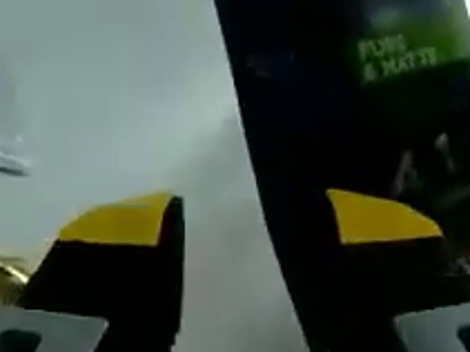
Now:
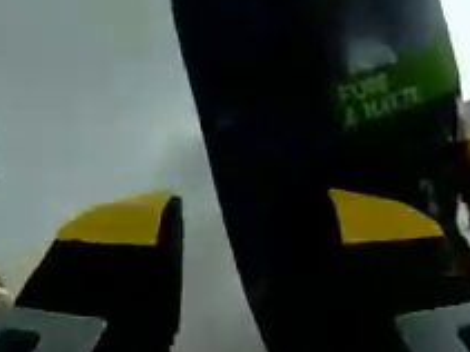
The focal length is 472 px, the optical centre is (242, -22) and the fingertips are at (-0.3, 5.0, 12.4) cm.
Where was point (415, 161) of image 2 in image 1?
[434, 125]
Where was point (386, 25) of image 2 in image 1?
out of view
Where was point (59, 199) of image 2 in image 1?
[85, 193]
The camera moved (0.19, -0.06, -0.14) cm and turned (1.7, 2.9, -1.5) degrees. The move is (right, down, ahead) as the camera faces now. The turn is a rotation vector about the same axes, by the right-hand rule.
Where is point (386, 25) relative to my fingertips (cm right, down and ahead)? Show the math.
Match in image 1: out of view, so can't triangulate
Depth by eye ~ 16.2 cm
Right of the camera ~ 5.1 cm
Down from the camera ~ 1.7 cm
Offset = (right, down, depth) - fingertips = (5.1, 1.7, 16.2) - (-0.3, 5.0, 12.4) = (5.4, -3.3, 3.8) cm
Between the fingers? no
